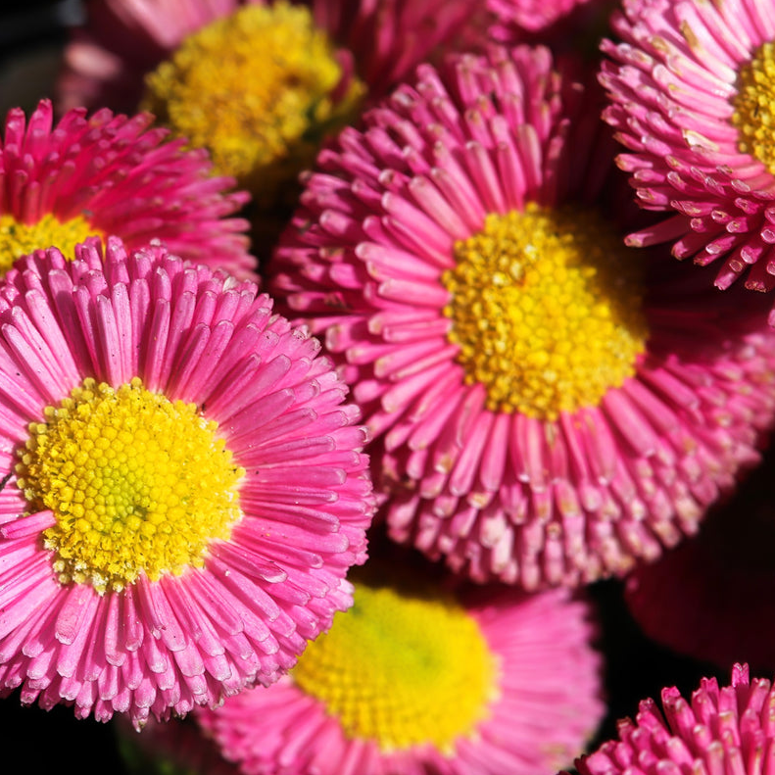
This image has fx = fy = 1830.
What's the end-to-end length of the pink daisy flower at (518,332)? Measure in millimeters.

42 millimeters.

Between the yellow disc floret at (129,484) and the pink daisy flower at (518,332), how far is it? Measure in millimeters.

35 millimeters.

how wide would u say the yellow disc floret at (129,484) is
Measure in millimeters.

17 millimeters.

What is the distance between the camera and the yellow disc floret at (129,484)? Measure in millimeters.

135 millimeters.

